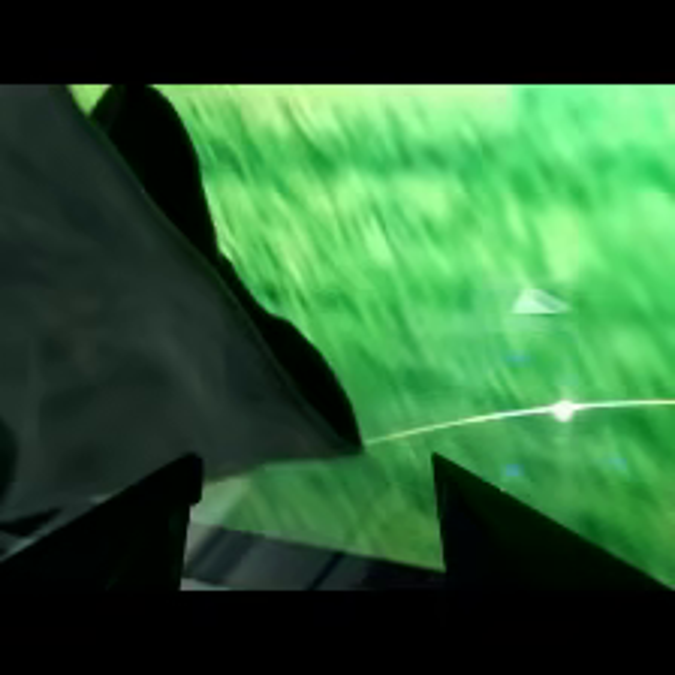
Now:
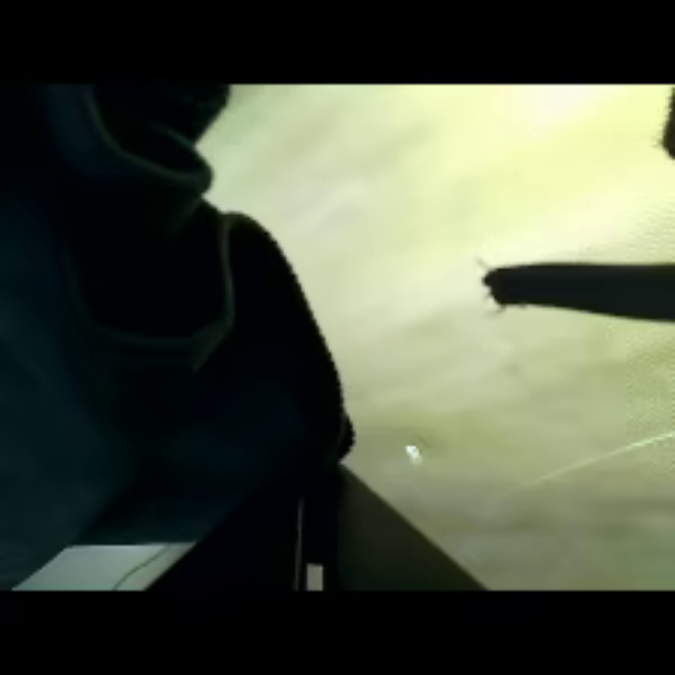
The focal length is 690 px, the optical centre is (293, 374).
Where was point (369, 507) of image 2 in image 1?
on the gripper
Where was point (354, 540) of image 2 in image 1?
on the gripper
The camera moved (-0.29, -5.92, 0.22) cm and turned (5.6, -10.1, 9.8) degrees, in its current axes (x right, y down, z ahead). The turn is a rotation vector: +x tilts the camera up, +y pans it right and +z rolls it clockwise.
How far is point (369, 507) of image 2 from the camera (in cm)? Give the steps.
In image 1: it moves with the camera, so can't triangulate
Depth by eye ≈ 13.5 cm
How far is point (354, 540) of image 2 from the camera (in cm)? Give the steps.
In image 1: it moves with the camera, so can't triangulate
Depth by eye ≈ 12.0 cm
